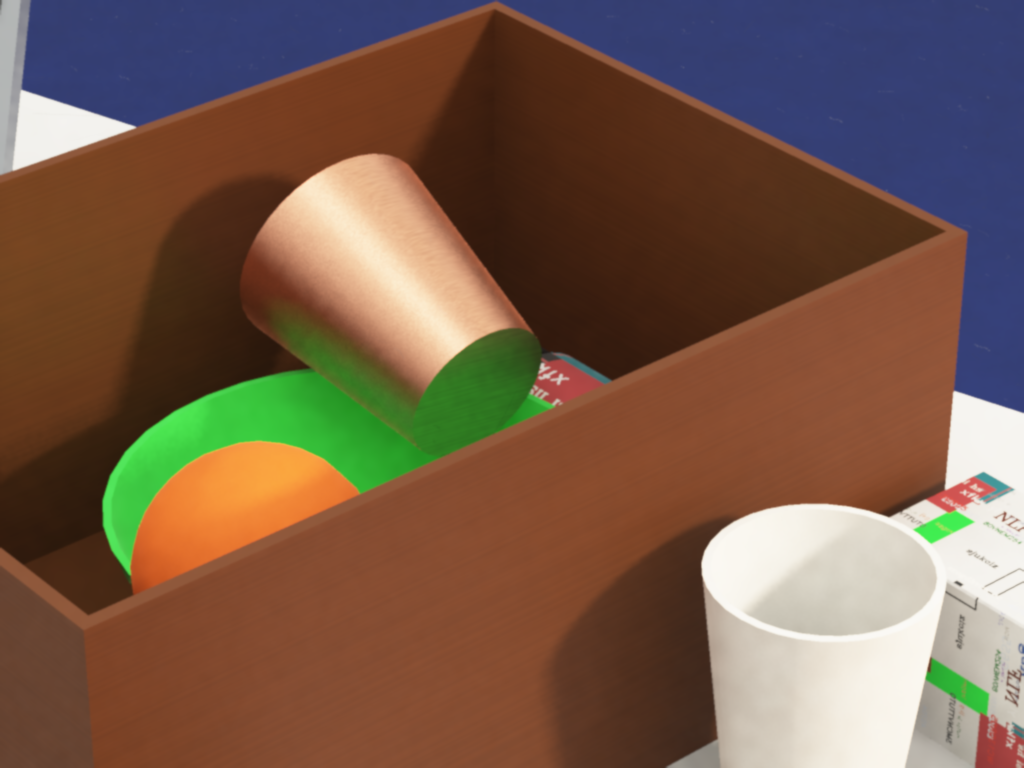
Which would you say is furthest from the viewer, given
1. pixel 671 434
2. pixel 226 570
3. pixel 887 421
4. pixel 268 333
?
pixel 268 333

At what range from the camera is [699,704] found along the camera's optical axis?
3.859ft

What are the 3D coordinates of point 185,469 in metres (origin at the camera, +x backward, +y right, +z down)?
(-1.080, -0.108, 0.028)

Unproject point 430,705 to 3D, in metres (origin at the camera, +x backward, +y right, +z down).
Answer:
(-1.076, -0.027, 0.106)

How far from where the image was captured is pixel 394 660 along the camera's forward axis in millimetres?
1055

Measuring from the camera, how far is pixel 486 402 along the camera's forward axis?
122.9 cm

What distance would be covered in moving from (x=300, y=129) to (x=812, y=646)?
1.128ft

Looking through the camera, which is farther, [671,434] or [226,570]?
[671,434]

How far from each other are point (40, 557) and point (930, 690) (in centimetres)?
35.5

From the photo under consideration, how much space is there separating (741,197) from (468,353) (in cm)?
13.0

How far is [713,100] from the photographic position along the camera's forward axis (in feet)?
10.379

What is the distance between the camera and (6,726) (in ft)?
3.350

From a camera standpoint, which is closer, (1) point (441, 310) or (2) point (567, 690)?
(2) point (567, 690)

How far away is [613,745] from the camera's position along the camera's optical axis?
3.778ft

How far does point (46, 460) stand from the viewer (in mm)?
1268

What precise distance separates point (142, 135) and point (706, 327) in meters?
0.236

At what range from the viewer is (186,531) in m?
1.056

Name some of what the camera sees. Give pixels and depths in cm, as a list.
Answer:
- cup (390, 305): 120.8 cm
